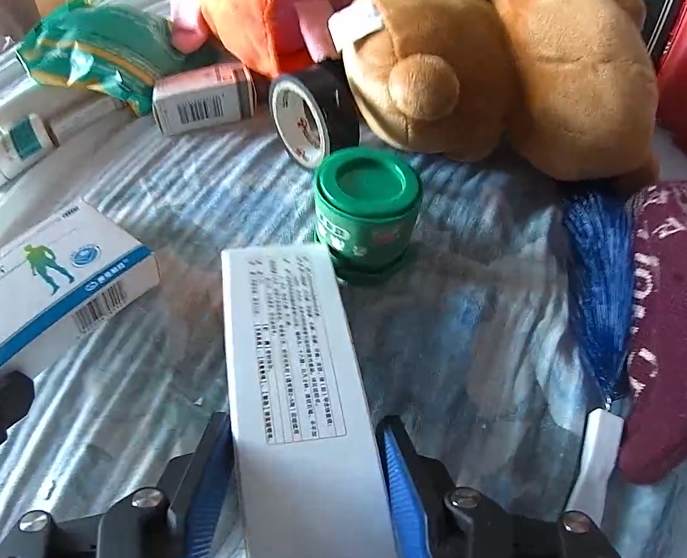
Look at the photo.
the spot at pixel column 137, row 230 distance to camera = 0.177 m
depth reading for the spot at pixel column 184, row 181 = 0.196 m
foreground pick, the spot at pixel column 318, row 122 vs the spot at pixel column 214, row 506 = The spot at pixel column 214, row 506
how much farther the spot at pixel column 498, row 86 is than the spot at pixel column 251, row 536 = 0.072 m
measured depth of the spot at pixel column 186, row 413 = 0.131 m
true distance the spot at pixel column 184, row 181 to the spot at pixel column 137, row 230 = 0.039 m
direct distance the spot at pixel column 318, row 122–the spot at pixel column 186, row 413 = 0.136 m
